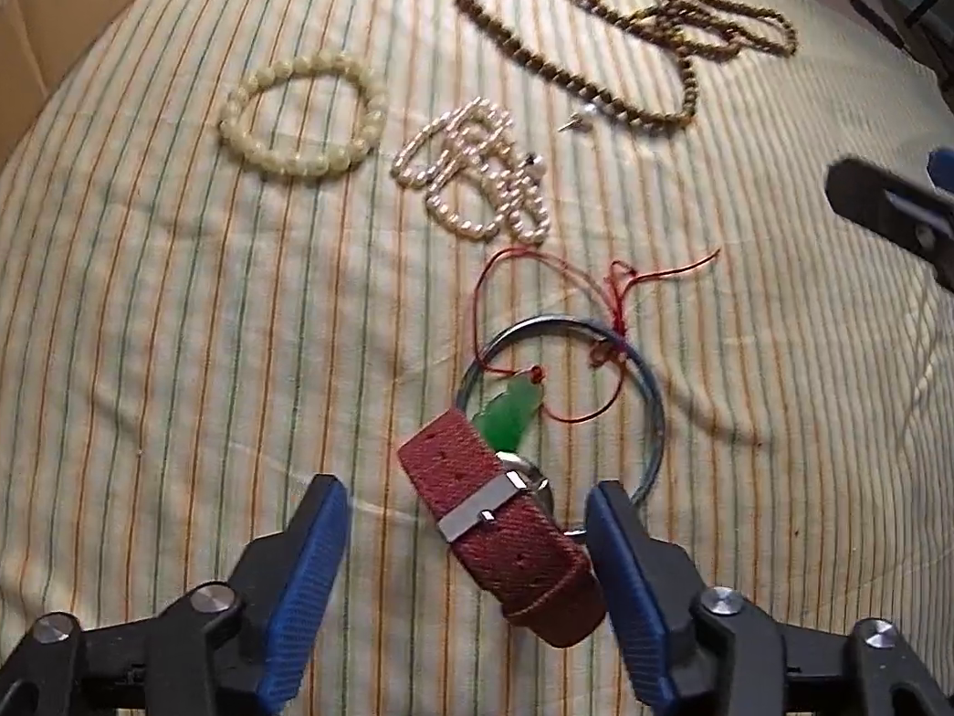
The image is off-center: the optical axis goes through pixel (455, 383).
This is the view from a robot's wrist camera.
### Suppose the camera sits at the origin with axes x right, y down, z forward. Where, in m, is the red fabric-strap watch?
(0.007, 0.035, 0.105)

